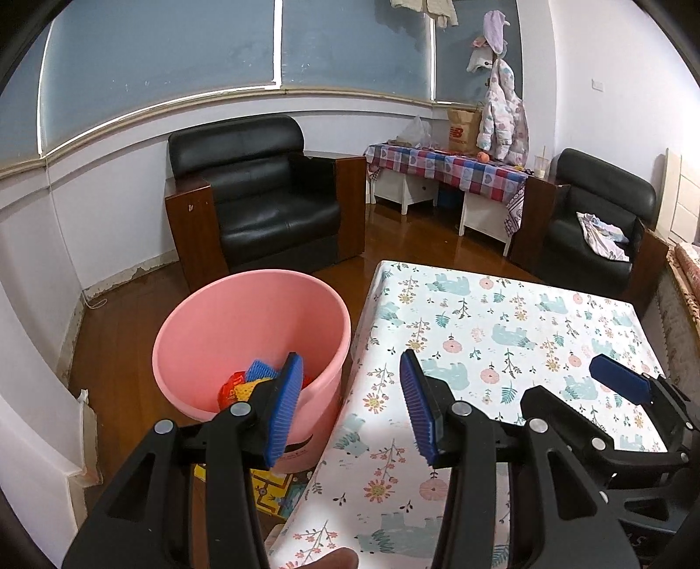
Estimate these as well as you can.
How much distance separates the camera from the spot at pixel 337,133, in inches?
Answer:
The spot at pixel 337,133 sits about 69.6 in away.
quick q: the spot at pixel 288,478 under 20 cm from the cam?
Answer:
No.
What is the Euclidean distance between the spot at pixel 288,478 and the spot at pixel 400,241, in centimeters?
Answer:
150.8 cm
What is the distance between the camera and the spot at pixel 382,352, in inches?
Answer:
Roughly 11.1 in from the viewpoint.
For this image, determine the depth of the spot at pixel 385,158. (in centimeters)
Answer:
Depth: 192.2 cm.
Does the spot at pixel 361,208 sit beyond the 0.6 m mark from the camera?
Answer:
Yes.
